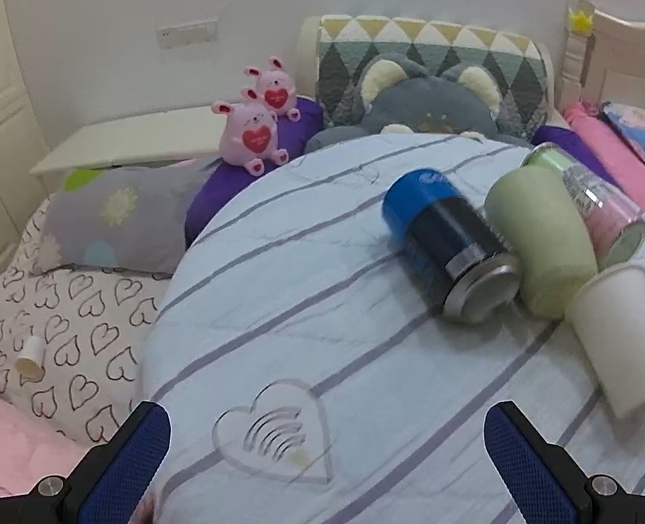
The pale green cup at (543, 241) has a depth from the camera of 231 mm.
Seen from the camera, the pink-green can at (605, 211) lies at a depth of 253 mm.
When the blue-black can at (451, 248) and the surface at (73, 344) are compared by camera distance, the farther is the surface at (73, 344).
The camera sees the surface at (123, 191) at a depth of 948 mm.
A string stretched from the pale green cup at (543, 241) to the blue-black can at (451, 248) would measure 72 mm.
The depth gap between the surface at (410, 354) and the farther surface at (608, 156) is 558 mm.
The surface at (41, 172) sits 1145 mm from the camera.
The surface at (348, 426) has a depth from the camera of 198 mm.
